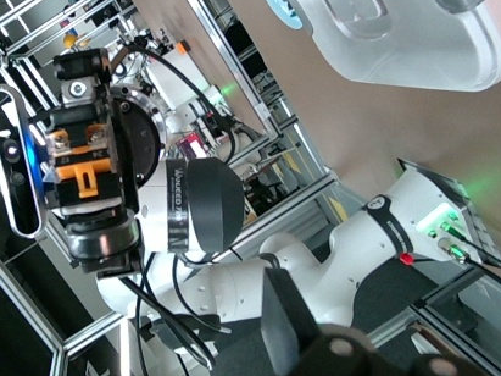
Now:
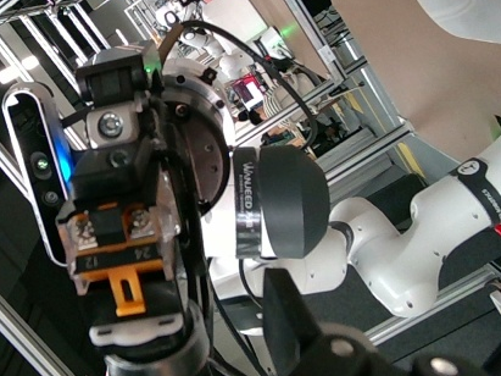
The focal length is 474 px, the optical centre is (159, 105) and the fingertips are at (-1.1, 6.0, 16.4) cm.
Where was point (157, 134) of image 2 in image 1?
[108, 103]
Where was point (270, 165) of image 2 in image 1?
[196, 171]
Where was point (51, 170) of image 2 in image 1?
[19, 155]
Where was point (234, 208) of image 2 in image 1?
[166, 205]
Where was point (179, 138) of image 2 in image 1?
[123, 119]
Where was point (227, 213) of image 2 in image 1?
[160, 210]
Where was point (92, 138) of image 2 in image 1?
[64, 96]
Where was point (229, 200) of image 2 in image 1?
[162, 198]
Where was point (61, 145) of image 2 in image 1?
[28, 138]
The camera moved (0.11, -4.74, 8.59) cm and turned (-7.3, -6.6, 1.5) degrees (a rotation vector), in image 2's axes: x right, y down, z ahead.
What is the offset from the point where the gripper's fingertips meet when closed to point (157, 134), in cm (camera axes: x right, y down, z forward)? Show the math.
In image 1: (108, 103)
Lens distortion: small
With the camera's turn undone = (108, 103) rotated by (7.3, 6.6, -1.5) degrees = (162, 43)
Parallax in y = 43 − 134 = -91 px
Pixels from centre = 43 − 105 = -62 px
Depth = (focal length × move down − pixels from centre × move ahead) / parallax = (474 × (-4.74) − (-62) × 8.59) / (-91) = (-2246.76 − (-532.58)) / (-91) = -1714.18 / (-91) = 18.8 cm
Right of the camera = (x − centre x) × depth / focal length = (157 − 159) × 18.8 / 474 = -0.1 cm
Down from the camera = (y − centre y) × depth / focal length = (134 − 105) × 18.8 / 474 = 1.2 cm
From the fingertips = (right, down, depth) − fingertips = (-0.1, 1.2, 18.8) − (-1.1, 6.0, 16.4) = (1.0, -4.8, 2.4) cm
Between the fingers? no
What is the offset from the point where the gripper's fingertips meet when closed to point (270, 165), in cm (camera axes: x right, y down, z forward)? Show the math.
In image 1: (196, 171)
Lens distortion: small
With the camera's turn undone = (196, 171) rotated by (7.3, 6.6, -1.5) degrees = (252, 109)
Parallax in y = 109 − 165 = -56 px
Pixels from centre = 109 − 105 = 4 px
Depth = (focal length × move down − pixels from centre × move ahead) / parallax = (474 × (-4.74) − 4 × 8.59) / (-56) = (-2246.76 − 34.36) / (-56) = -2281.12 / (-56) = 40.7 cm
Right of the camera = (x − centre x) × depth / focal length = (270 − 159) × 40.7 / 474 = 9.5 cm
Down from the camera = (y − centre y) × depth / focal length = (165 − 105) × 40.7 / 474 = 5.2 cm
From the fingertips = (right, down, depth) − fingertips = (9.5, 5.2, 40.7) − (-1.1, 6.0, 16.4) = (10.6, -0.8, 24.3) cm
Between the fingers? no
